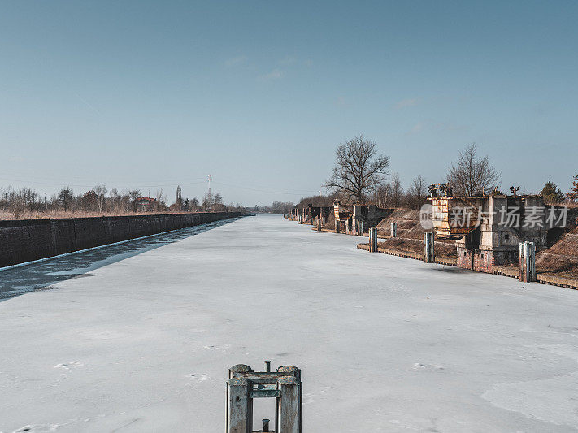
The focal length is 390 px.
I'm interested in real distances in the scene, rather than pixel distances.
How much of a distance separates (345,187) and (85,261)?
46.3 metres

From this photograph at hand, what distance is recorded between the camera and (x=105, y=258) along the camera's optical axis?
15.7 meters

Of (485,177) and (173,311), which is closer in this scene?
(173,311)

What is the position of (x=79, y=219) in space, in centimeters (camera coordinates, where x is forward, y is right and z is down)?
(1851, -1016, 16)

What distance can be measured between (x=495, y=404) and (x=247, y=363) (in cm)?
265

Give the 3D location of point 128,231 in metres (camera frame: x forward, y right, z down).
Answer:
(25.75, -10.80, 0.98)

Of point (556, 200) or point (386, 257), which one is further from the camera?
point (556, 200)

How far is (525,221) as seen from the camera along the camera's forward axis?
13.1 metres

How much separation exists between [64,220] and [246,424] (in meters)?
17.7

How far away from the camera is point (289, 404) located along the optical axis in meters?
2.43

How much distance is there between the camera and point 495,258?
1305cm

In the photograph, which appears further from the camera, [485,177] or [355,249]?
[485,177]

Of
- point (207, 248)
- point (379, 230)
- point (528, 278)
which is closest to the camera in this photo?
point (528, 278)

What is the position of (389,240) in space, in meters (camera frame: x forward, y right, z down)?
(23.77, 6.08, 1.48)

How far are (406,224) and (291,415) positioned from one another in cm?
2769

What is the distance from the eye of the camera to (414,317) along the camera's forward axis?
724 cm

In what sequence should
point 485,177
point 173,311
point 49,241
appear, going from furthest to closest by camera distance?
point 485,177 → point 49,241 → point 173,311

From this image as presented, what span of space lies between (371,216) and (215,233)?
1389 cm

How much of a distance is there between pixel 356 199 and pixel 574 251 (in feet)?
140

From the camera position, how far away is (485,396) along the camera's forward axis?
4.10m

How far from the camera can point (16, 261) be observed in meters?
13.5

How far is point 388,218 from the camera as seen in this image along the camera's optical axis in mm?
32731

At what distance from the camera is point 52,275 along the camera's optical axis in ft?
37.7
